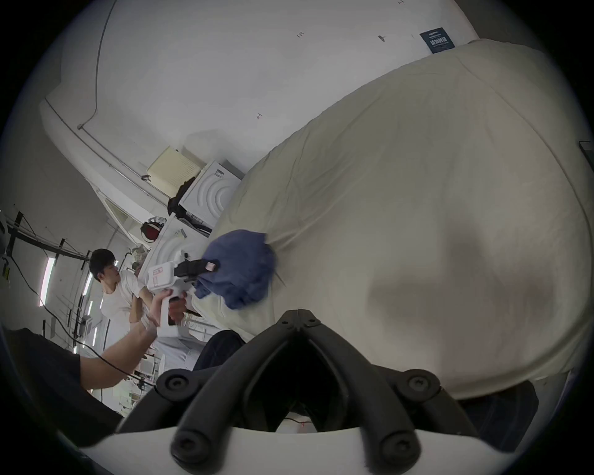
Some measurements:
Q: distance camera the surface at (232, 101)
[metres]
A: The depth is 0.993 metres.
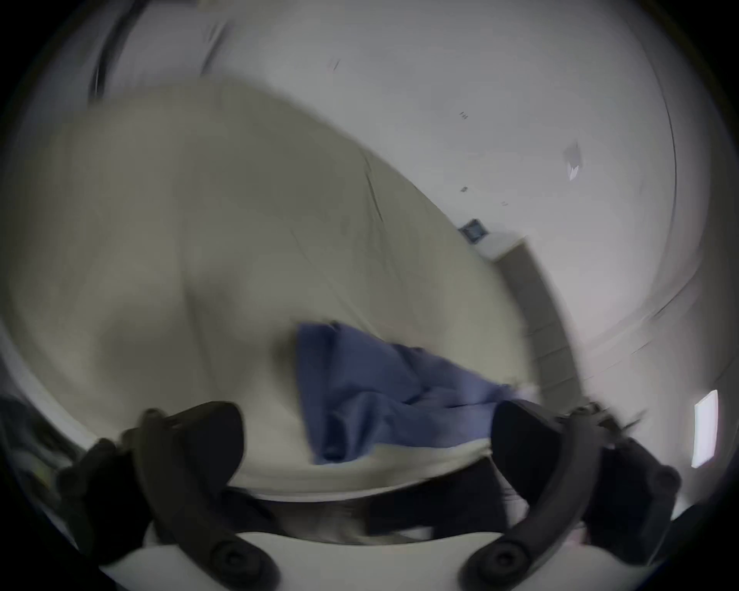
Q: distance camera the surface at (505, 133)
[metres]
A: The depth is 0.801 metres.
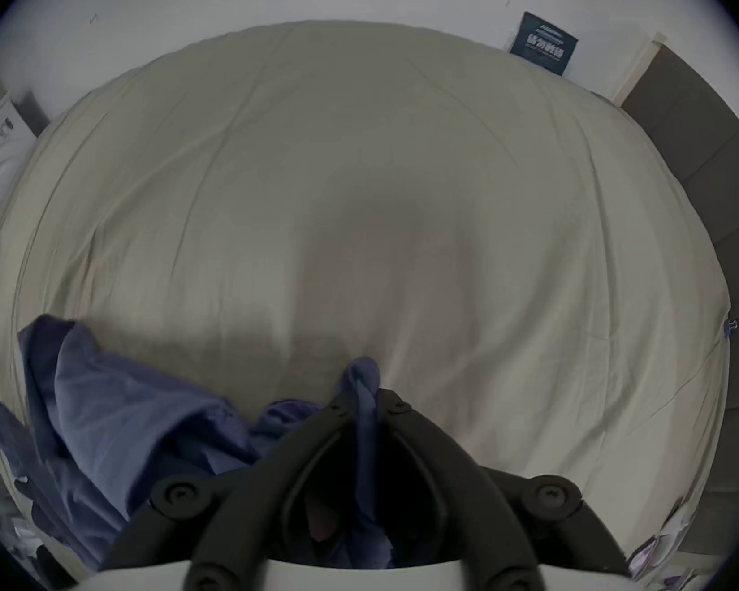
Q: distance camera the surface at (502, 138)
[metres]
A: The depth is 0.179 metres.
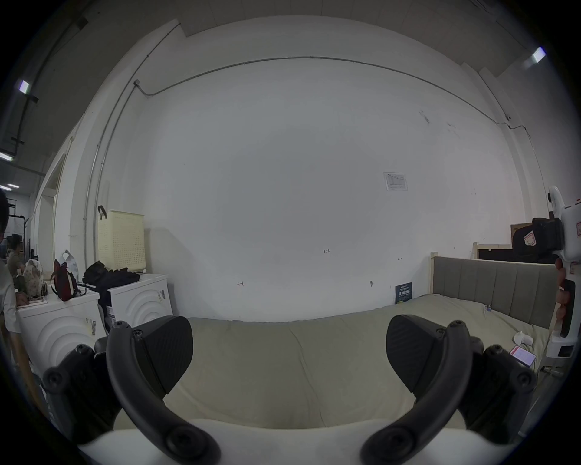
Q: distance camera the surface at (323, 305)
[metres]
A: The depth is 1.174 metres.
